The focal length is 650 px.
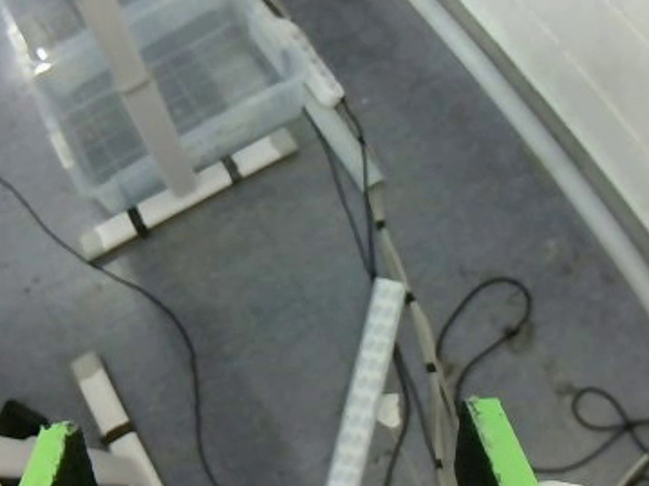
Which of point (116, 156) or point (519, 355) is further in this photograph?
point (116, 156)

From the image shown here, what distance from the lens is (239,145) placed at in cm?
137.4

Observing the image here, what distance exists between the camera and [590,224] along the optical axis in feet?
4.304

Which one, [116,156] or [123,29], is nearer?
[123,29]

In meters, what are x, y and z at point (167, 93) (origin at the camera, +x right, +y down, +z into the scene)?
(-0.360, -0.347, 1.462)

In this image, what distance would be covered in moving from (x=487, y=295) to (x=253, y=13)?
0.779 m

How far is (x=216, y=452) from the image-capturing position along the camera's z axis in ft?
3.894

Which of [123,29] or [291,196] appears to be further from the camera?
[291,196]

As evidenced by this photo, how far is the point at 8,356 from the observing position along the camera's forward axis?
1260mm

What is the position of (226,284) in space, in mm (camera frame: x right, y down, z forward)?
(-194, 83, 1302)

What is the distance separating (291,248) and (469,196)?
1.256 feet

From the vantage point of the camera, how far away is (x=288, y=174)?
54.42 inches

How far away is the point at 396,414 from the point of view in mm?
1198

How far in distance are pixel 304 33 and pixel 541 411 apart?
989 mm

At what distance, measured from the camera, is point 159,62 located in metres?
1.480

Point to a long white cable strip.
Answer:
(351, 441)

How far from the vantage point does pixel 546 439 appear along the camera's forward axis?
3.843 feet

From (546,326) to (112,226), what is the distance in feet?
2.977
